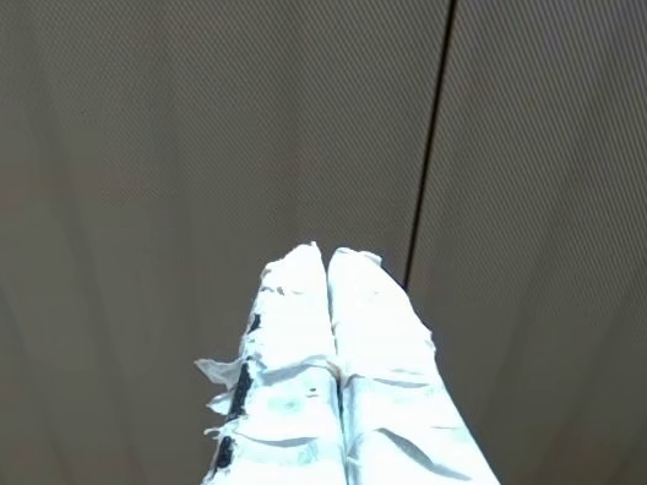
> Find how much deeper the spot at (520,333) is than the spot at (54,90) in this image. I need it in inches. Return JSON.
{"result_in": 4.3}
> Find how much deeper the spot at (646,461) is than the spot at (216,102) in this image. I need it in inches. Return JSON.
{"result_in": 7.8}
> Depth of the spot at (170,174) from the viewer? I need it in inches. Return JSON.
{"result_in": 13.4}
